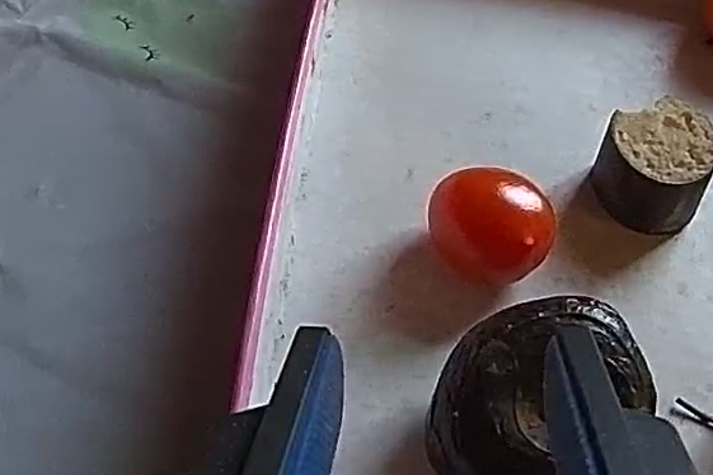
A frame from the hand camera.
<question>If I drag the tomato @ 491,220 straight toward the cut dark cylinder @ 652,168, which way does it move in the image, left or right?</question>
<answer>right</answer>
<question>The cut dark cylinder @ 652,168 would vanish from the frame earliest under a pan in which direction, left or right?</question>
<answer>left</answer>
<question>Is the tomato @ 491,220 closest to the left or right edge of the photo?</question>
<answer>right</answer>
